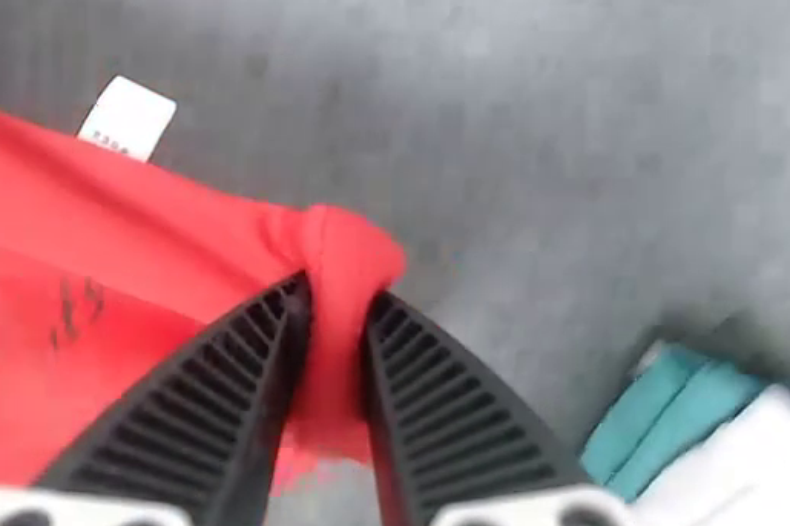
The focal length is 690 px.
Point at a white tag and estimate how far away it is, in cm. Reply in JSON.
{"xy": [129, 121], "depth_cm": 27.1}
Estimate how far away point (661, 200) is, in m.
0.305
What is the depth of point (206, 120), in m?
0.276
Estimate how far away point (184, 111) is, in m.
0.275
